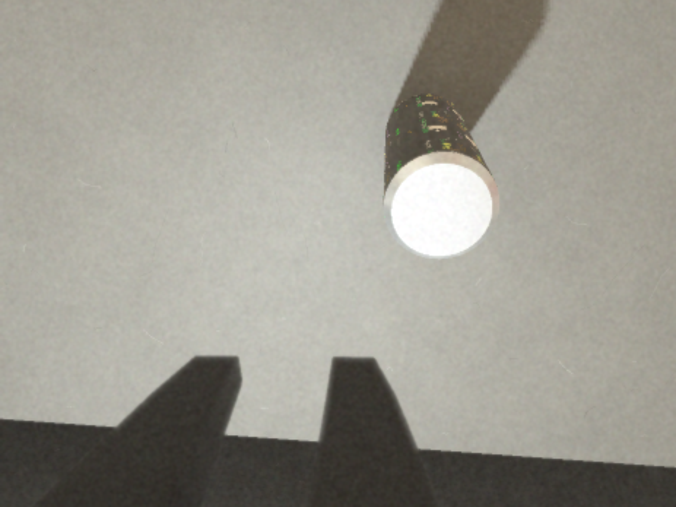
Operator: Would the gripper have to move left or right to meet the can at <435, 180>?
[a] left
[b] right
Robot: [b]
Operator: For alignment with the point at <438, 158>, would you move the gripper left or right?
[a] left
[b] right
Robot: [b]
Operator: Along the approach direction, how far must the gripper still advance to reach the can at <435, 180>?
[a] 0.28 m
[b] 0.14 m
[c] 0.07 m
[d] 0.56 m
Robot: [b]
